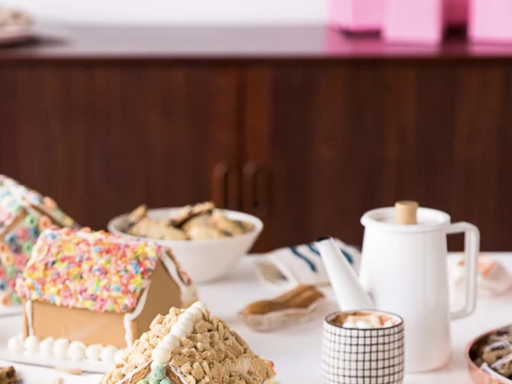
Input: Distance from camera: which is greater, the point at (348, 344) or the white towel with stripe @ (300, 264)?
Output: The white towel with stripe @ (300, 264)
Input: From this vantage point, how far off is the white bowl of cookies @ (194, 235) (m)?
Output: 2.09 m
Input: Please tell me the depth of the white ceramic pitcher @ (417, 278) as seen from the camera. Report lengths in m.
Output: 1.75 m
